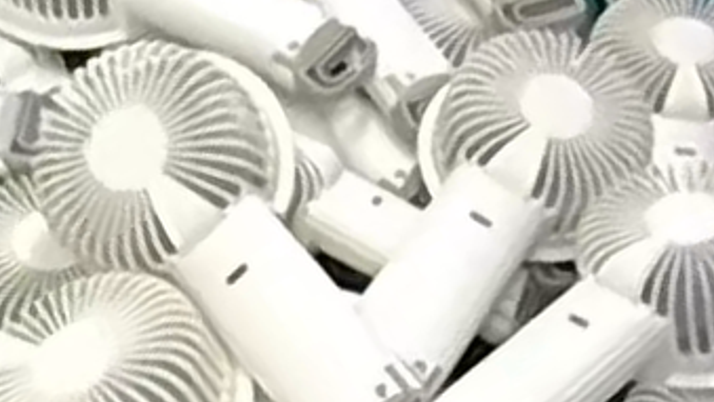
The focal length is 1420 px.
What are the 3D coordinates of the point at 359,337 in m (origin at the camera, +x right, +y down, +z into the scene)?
(0.001, 0.045, 0.467)

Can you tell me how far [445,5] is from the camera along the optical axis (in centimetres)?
61.3

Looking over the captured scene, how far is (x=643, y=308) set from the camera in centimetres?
47.8

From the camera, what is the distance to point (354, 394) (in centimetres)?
45.0

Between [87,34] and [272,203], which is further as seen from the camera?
[87,34]

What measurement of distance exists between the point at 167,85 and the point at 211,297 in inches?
2.97

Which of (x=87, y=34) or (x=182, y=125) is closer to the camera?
(x=182, y=125)

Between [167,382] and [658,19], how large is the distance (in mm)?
285

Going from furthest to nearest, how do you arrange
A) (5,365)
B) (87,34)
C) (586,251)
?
(87,34)
(586,251)
(5,365)

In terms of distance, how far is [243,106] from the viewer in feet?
1.630

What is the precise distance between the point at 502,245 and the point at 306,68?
0.350 feet

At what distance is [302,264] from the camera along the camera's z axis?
0.471 m

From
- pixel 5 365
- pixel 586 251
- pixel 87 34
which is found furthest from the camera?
pixel 87 34

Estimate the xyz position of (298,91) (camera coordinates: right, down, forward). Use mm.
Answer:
(-23, -43, 555)

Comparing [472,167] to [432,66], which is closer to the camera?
[472,167]

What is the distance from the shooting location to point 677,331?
481 mm

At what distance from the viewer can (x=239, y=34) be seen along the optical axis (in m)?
0.563

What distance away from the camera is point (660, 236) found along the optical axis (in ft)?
1.606

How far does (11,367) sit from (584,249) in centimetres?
20.3

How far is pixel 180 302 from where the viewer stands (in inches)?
18.33

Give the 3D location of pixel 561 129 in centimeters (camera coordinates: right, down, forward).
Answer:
(7.5, -2.6, 52.4)

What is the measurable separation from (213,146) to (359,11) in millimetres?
143

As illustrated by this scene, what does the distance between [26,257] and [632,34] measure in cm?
27.5
